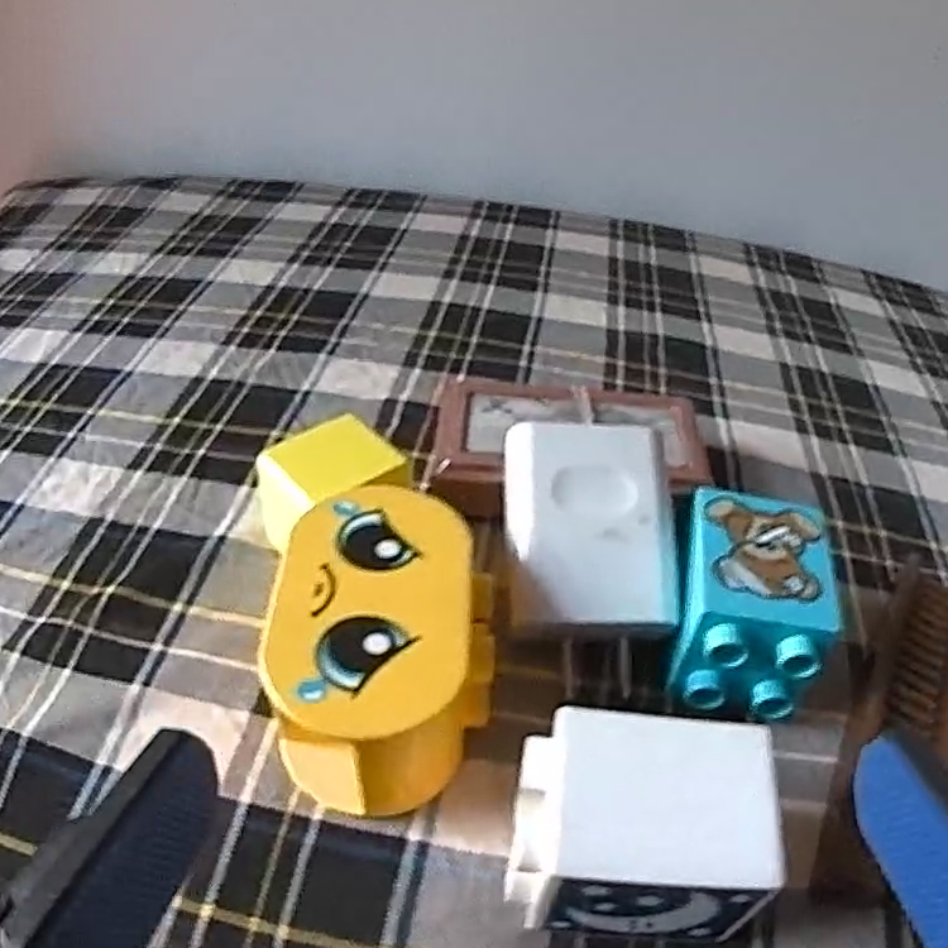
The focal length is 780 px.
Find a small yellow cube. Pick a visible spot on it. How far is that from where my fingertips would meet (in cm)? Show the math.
Where the fingertips would meet: at (532, 718), depth ≈ 13.1 cm
Small yellow cube: at (324, 469), depth ≈ 17.1 cm
Ahead = object depth - fingertip depth = 17.1 - 13.1 = 4.0 cm
Right of the fingertips ≈ -4.7 cm
Down from the fingertips ≈ -4.5 cm
Straight-line distance = sqrt(ahead^2 + right^2 + down^2) = sqrt(4.0^2 + (-4.7)^2 + (-4.5)^2) = 7.6 cm
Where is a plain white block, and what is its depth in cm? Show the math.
Location: (587, 539)
Edge pixels: (504, 528), (674, 528)
Apparent size = 674 - 504 = 170 px
Real size ≈ 3.8 cm
Depth = focal length * real size / apparent size = 780 * 3.8 / 170 = 17.4 cm
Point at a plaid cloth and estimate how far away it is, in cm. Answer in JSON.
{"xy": [52, 437], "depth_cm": 21.1}
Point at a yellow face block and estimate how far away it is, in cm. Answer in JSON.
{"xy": [374, 640], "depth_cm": 13.6}
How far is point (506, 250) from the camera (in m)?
0.336
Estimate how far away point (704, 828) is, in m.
0.115
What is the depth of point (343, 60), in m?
0.340
